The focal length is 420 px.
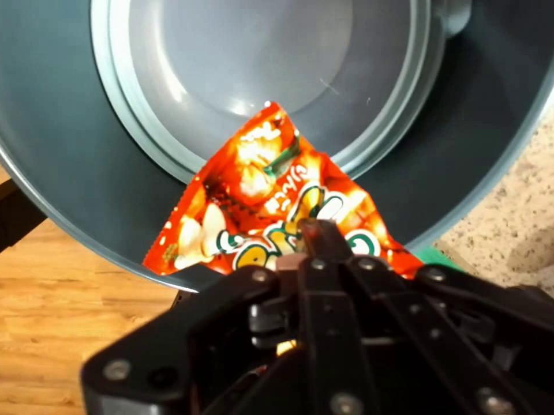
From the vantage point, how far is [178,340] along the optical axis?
93mm

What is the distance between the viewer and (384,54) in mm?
282

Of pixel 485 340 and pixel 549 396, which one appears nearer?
pixel 549 396

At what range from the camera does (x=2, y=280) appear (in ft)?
5.052

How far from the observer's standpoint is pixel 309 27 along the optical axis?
0.982ft

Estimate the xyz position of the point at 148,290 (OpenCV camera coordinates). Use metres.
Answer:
(-0.466, 0.300, 1.502)

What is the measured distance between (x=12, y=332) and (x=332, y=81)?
183.9 centimetres

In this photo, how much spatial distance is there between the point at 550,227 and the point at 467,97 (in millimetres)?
186

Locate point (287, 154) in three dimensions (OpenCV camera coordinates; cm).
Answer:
(0.4, -2.2, 17.1)

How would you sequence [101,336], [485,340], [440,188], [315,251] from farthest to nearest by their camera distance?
[101,336] → [440,188] → [315,251] → [485,340]

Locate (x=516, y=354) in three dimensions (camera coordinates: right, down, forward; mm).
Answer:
(58, 36, 108)

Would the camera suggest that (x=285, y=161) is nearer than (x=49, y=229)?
Yes

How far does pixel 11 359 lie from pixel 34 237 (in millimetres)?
650

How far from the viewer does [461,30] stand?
24.5cm

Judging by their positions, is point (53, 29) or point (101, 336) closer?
point (53, 29)

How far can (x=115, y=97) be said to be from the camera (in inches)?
11.34

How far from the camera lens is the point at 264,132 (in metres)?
0.170

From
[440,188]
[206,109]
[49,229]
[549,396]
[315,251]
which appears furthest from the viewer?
[49,229]

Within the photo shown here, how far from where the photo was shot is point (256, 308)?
115mm

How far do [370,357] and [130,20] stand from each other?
0.277 meters

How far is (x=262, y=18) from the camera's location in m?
0.298

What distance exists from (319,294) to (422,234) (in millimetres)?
142

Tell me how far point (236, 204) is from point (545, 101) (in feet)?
0.483
